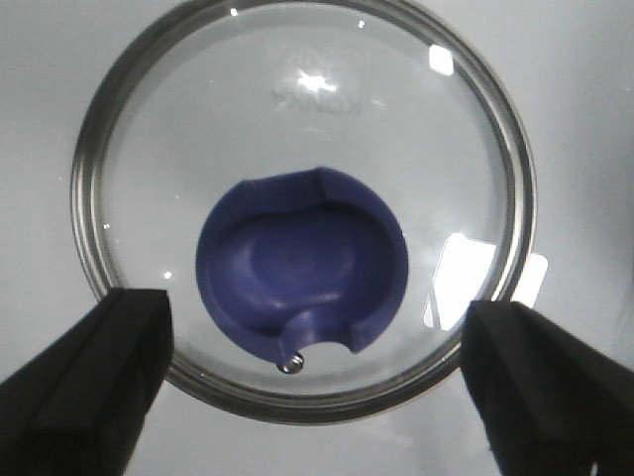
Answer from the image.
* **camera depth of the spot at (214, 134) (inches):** 7.4
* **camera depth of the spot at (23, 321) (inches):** 8.2
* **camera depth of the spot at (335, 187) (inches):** 5.2
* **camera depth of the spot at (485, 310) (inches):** 3.9
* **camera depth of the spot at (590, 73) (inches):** 7.2
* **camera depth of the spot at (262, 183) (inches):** 5.3
